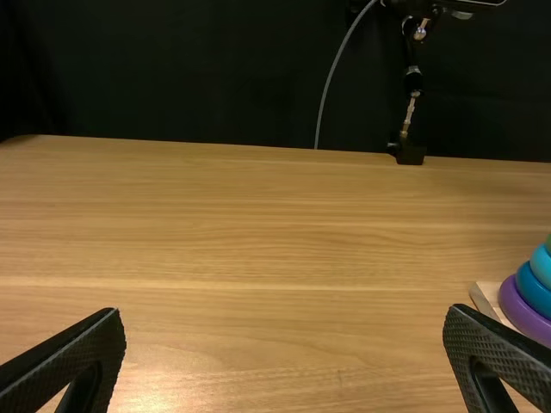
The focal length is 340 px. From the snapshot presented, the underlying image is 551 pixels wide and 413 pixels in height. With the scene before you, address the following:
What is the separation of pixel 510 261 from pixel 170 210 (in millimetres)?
393

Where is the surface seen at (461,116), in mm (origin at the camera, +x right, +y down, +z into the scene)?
(392, -189, 715)

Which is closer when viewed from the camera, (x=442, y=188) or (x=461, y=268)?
(x=461, y=268)

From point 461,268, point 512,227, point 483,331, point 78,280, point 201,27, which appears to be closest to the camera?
point 483,331

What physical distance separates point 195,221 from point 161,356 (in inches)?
6.91

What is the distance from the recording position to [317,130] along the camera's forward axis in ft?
2.346

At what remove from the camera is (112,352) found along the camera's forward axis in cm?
7.5

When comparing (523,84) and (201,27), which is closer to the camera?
(201,27)

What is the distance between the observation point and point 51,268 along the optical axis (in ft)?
1.009

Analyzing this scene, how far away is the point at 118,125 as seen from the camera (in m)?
0.697

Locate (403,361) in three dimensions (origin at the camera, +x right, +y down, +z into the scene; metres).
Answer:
(0.094, 0.118, 0.251)

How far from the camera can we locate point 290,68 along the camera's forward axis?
65.5 cm

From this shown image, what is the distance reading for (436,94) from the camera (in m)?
0.690

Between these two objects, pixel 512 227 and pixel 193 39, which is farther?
pixel 193 39

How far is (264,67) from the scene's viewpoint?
0.653 meters

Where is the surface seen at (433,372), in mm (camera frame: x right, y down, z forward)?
(114, 123, 245)

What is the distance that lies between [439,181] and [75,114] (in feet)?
2.313

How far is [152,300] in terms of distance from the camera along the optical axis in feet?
0.930

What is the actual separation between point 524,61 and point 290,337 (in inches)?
28.96

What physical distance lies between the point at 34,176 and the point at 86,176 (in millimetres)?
66

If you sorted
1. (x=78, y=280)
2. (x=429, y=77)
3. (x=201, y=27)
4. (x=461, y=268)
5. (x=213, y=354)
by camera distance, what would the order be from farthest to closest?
(x=429, y=77) > (x=201, y=27) > (x=461, y=268) > (x=78, y=280) > (x=213, y=354)

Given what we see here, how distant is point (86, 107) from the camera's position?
26.61 inches

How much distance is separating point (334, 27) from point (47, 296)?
60.6 centimetres
